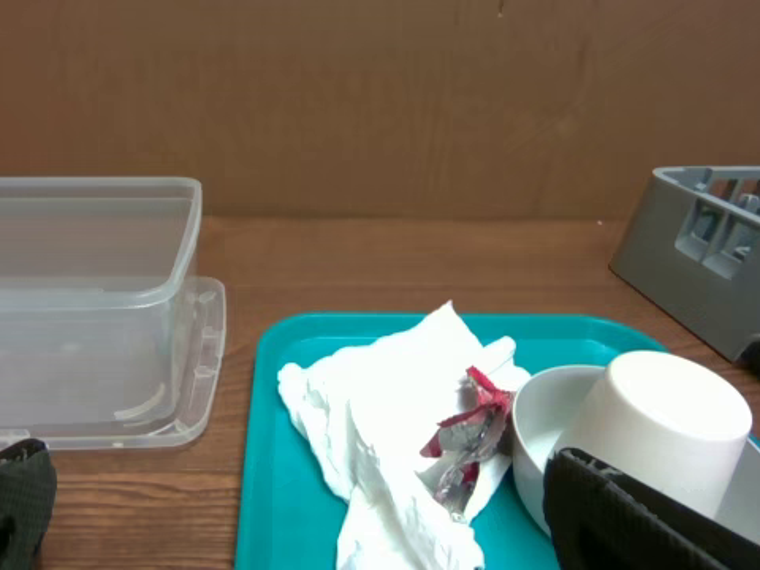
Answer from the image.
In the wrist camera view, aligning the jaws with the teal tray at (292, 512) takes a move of 0.6 cm left and 15.1 cm down.
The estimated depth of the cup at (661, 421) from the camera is 21.5 cm.
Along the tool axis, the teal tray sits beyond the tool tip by 11.8 cm.
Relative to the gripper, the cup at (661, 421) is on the right.
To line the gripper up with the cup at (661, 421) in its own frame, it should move 15.1 cm right and 7.4 cm down.
